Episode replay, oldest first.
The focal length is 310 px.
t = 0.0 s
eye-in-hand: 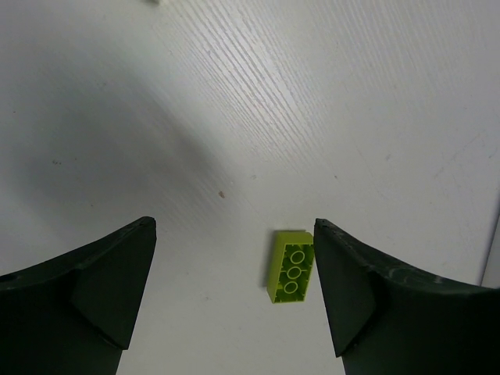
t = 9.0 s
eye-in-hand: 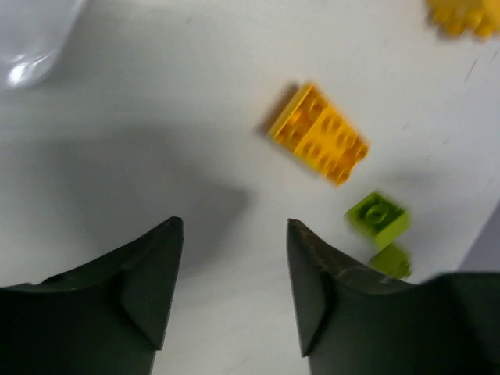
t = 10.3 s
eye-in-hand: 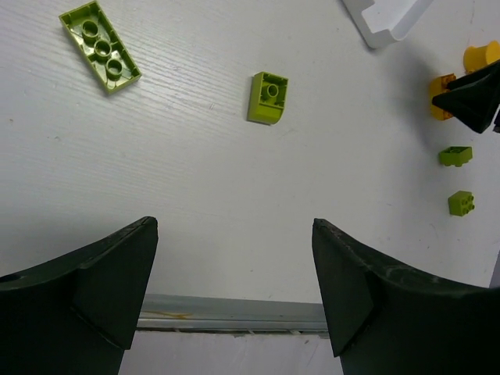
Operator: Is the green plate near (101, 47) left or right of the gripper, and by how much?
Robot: 0.115 metres to the left
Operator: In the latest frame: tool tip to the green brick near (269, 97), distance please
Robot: Approx. 0.205 metres
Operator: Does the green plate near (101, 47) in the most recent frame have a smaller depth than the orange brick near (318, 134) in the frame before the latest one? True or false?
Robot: False
